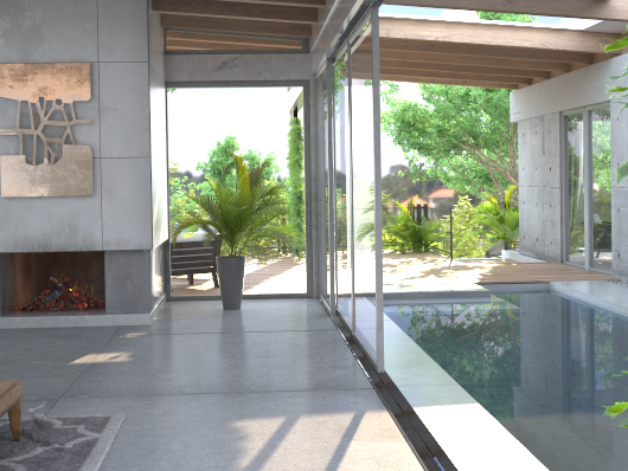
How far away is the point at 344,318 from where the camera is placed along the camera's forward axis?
34.6ft

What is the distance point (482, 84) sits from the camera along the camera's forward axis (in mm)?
19884

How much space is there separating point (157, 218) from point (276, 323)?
178 cm

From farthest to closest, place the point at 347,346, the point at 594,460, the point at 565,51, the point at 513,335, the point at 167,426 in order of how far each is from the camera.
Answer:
the point at 565,51
the point at 513,335
the point at 347,346
the point at 167,426
the point at 594,460

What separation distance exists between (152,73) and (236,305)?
2783mm

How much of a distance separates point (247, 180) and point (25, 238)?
8.41ft

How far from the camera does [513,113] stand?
19884 millimetres

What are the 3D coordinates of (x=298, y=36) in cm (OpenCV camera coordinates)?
(-19, -235, 1229)

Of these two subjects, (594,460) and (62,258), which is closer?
(594,460)

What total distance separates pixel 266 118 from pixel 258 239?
1487 mm

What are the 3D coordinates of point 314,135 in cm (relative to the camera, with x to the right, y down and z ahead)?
(1, -123, 1284)

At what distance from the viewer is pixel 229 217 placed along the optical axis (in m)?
11.9

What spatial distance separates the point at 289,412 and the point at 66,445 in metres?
1.44

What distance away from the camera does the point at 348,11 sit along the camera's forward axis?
318 inches

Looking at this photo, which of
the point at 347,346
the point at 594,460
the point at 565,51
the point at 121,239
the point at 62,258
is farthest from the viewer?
the point at 565,51

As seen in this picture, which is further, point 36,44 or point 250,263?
point 250,263

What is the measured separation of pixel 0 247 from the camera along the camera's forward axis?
10615 millimetres

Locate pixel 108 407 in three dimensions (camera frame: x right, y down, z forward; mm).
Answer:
(-1330, 1114, 6830)

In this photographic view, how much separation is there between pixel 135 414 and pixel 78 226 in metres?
4.40

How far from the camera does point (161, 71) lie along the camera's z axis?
480 inches

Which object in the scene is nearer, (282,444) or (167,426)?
(282,444)

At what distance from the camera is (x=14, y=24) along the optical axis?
1050 cm

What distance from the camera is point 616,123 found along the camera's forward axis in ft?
47.2
